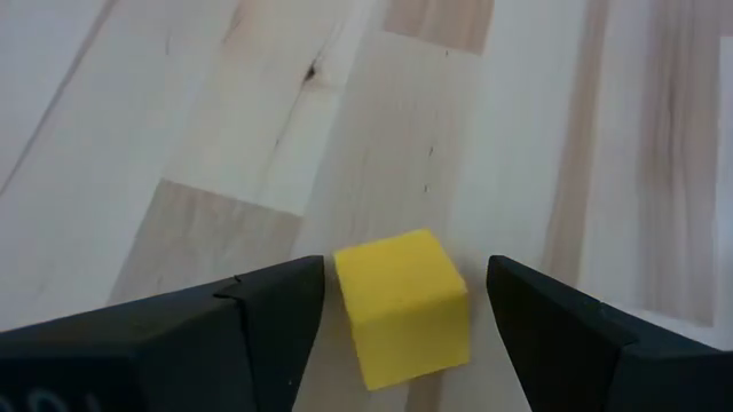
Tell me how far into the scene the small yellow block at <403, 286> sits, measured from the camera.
9.4 centimetres.

